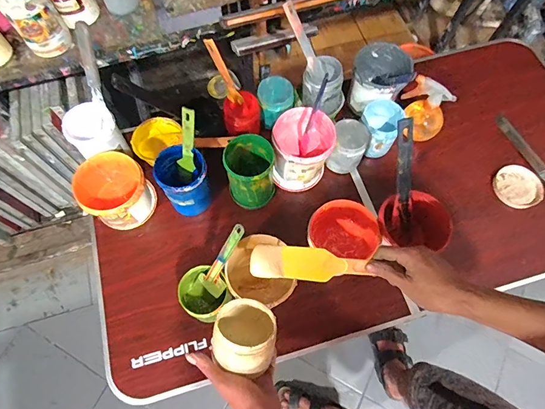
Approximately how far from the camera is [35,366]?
1295mm

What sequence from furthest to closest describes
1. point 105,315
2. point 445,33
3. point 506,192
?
1. point 445,33
2. point 506,192
3. point 105,315

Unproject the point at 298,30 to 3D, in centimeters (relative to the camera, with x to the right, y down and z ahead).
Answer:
(5.1, -34.9, 71.9)

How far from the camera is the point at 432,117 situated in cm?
80.9

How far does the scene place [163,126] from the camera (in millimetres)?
813

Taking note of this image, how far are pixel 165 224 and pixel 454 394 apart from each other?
65.0 cm

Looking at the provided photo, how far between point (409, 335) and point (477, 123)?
787 mm

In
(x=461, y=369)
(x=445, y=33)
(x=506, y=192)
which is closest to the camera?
(x=506, y=192)

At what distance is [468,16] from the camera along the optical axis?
1628 millimetres

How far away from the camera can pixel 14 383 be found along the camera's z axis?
49.95 inches

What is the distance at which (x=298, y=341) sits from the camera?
0.741 m

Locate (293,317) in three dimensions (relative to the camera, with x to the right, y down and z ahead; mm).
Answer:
(43, 237, 763)

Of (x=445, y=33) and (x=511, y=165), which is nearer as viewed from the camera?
(x=511, y=165)

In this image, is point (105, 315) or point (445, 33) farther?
point (445, 33)

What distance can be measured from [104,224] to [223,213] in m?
0.257

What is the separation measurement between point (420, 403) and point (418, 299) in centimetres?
41.2

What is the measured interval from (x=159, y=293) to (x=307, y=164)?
0.400 metres

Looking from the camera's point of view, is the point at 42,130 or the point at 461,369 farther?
the point at 461,369

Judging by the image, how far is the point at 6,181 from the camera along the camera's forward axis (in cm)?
112.7

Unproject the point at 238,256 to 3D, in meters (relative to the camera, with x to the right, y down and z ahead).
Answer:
(-0.065, 0.099, 0.683)

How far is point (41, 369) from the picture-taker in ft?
4.240

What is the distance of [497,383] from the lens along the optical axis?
1191 mm

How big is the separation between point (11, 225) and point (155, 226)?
0.863m
